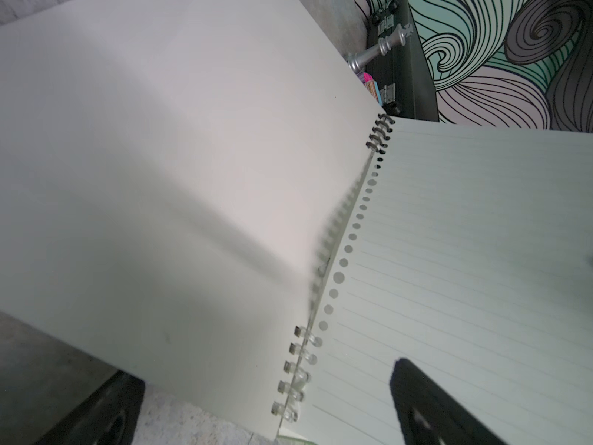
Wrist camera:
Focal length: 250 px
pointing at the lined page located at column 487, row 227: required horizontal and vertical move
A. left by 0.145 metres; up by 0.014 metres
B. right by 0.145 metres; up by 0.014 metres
B
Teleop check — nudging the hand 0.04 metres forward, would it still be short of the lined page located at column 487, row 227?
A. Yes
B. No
A
